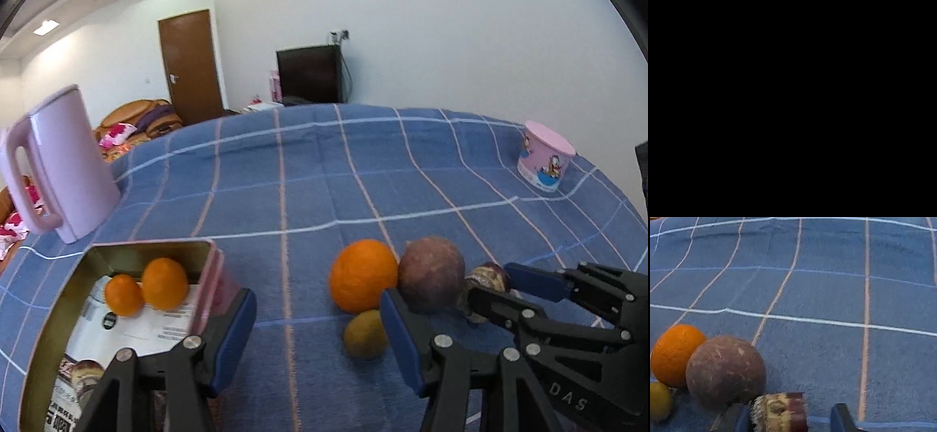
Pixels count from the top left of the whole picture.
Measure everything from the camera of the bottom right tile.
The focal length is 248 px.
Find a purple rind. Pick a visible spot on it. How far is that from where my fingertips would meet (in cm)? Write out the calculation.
Where the fingertips would meet: pixel (790, 413), depth ≈ 12.9 cm
Purple rind: pixel (725, 372), depth ≈ 12.4 cm
Ahead = object depth - fingertip depth = 12.4 - 12.9 = -0.5 cm
Right of the fingertips ≈ -3.3 cm
Down from the fingertips ≈ -2.3 cm
Straight-line distance = √(ahead² + right² + down²) = √((-0.5)² + (-3.3)² + (-2.3)²) = 4.1 cm
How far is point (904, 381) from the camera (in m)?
0.16
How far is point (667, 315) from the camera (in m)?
0.24
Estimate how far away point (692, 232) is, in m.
0.35
